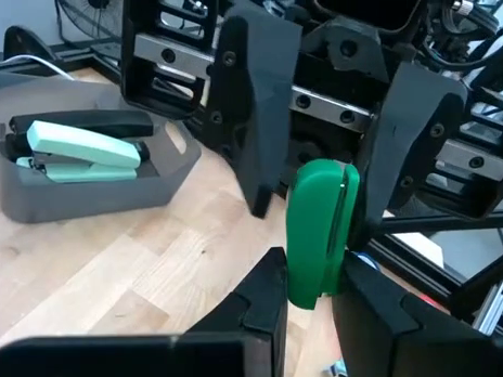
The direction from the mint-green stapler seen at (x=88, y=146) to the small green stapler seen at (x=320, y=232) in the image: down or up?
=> Down.
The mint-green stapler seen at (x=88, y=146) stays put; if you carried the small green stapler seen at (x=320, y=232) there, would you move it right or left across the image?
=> Left.
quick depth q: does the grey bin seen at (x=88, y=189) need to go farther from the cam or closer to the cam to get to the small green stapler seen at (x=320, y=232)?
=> Closer.
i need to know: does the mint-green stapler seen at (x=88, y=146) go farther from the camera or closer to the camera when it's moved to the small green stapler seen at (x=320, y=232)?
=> Closer.
